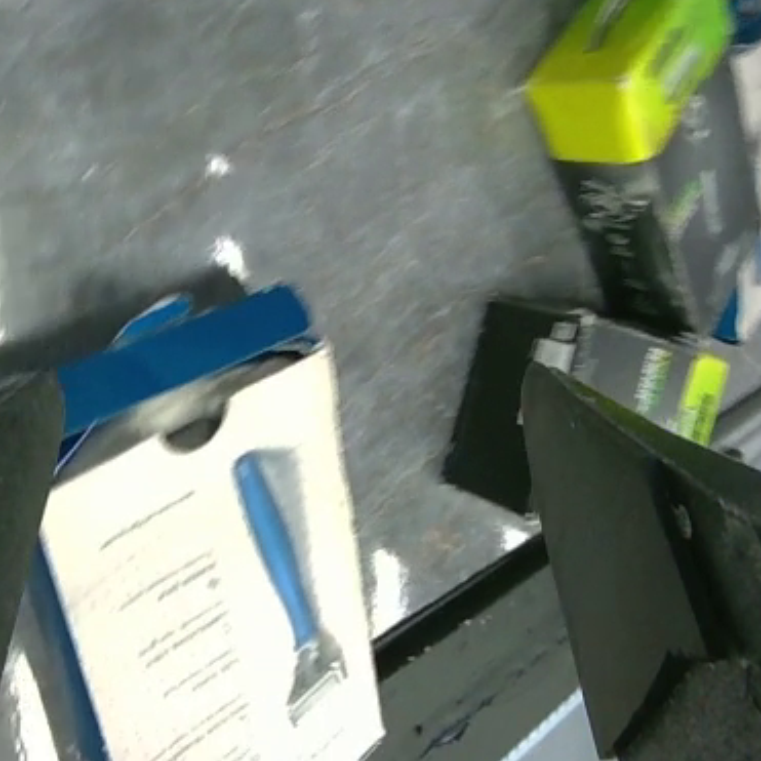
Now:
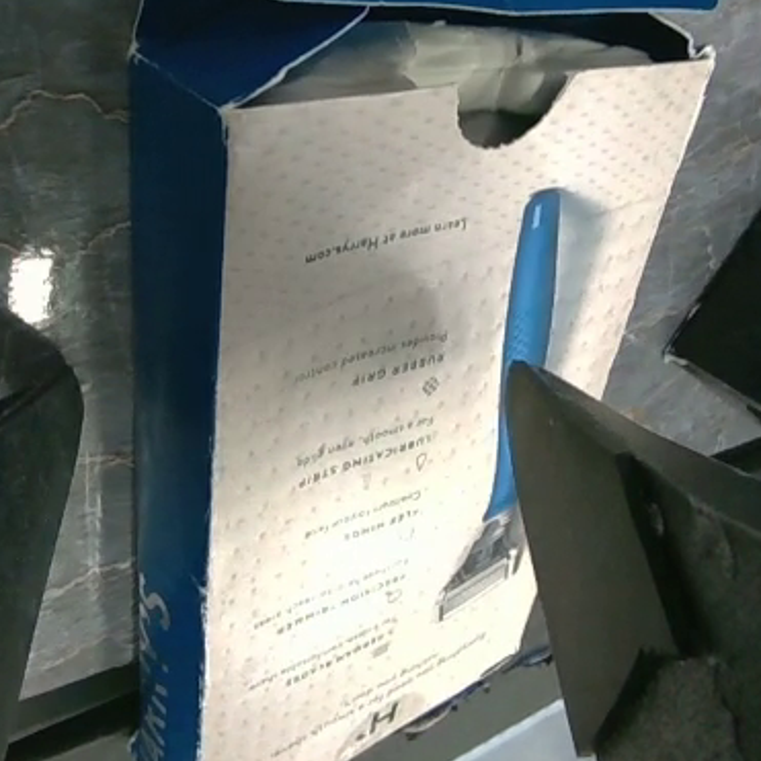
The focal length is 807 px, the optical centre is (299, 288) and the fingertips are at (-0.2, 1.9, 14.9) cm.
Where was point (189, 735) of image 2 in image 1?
out of view
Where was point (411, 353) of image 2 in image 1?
[191, 570]
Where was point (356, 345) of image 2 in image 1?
[151, 578]
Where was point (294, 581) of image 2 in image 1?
[167, 727]
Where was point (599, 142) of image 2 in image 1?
[268, 419]
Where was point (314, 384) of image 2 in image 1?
[133, 608]
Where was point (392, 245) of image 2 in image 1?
[153, 520]
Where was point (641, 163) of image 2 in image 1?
[304, 418]
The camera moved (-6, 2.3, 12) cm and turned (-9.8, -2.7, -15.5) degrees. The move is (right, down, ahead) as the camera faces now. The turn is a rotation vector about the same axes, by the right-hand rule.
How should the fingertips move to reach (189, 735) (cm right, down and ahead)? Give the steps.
Same point in image 1: out of view, so can't triangulate
Depth: about 17.3 cm
Right of the camera = (x - centre x) * depth / focal length = (189 - 299) * 17.3 / 807 = -2.4 cm
Down from the camera = (y - centre y) * depth / focal length = (735 - 288) * 17.3 / 807 = 9.6 cm
Offset = (right, down, depth) - fingertips = (-2.4, 9.6, 17.3) - (-0.2, 1.9, 14.9) = (-2.2, 7.7, 2.4) cm
Is that point where the fingertips would close? no
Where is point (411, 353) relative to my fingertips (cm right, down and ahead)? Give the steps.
Same point in image 1: (191, 570)
Lens distortion: small
Corrected for the turn = (191, 570) rotated by (9.8, 2.7, 15.5) degrees = (183, 391)
Parallax in x = 183 - 411 = -228 px
Pixels from centre = 183 - 299 = -116 px
Depth = (focal length * move right - pixels from centre * move ahead) / parallax = (807 * (-6) - (-116) * 12) / (-228) = (-4842 - (-1392)) / (-228) = -3450 / (-228) = 15.1 cm
Right of the camera = (x - centre x) * depth / focal length = (411 - 299) * 15.1 / 807 = 2.1 cm
Down from the camera = (y - centre y) * depth / focal length = (353 - 288) * 15.1 / 807 = 1.2 cm
Offset = (right, down, depth) - fingertips = (2.1, 1.2, 15.1) - (-0.2, 1.9, 14.9) = (2.3, -0.7, 0.2) cm
Is that point where the fingertips would close? maybe
